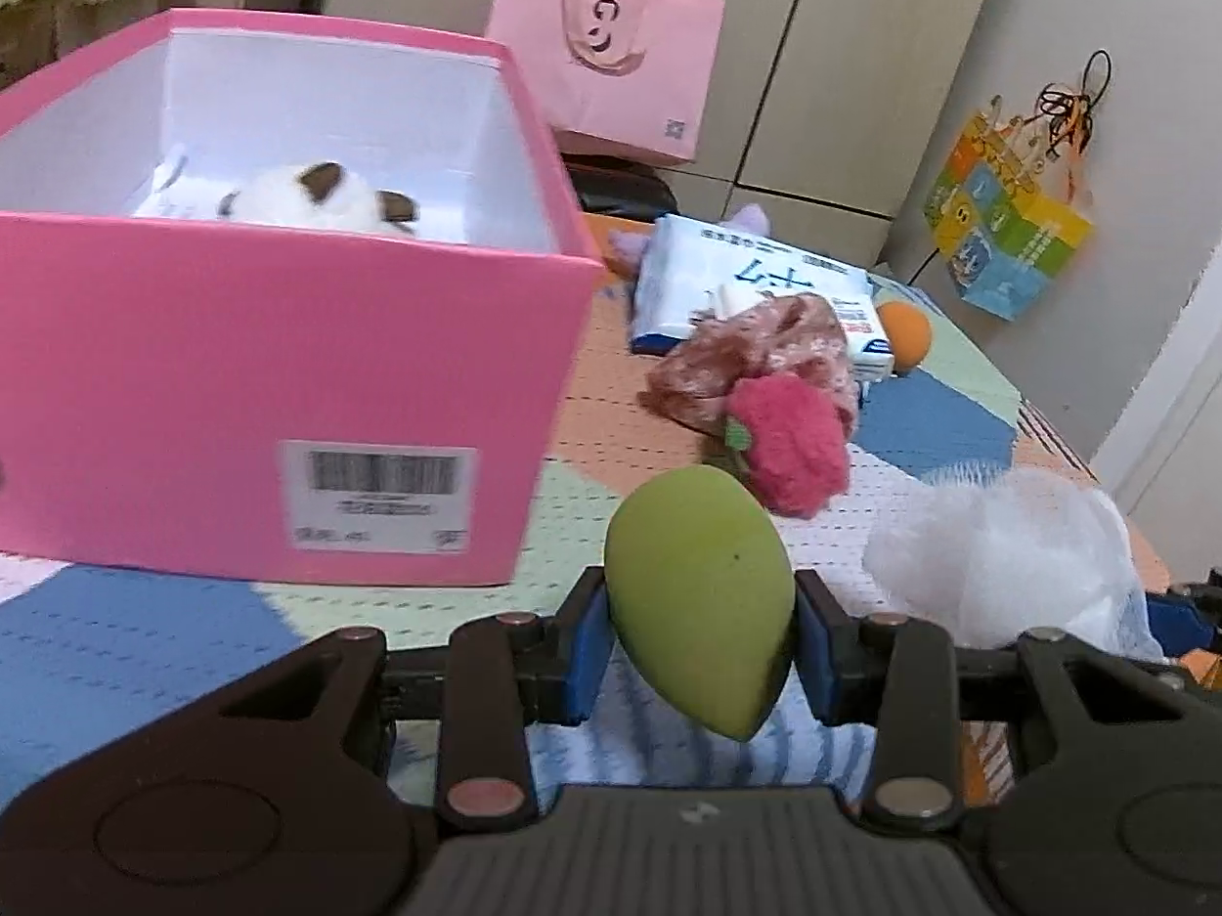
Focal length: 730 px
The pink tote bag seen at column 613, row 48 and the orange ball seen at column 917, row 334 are 69.4cm apart.
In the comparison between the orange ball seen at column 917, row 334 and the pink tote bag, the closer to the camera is the orange ball.
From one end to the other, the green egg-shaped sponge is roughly 5.3cm.
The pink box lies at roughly 13.6cm from the camera.
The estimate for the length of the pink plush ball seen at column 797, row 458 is 5.7cm.
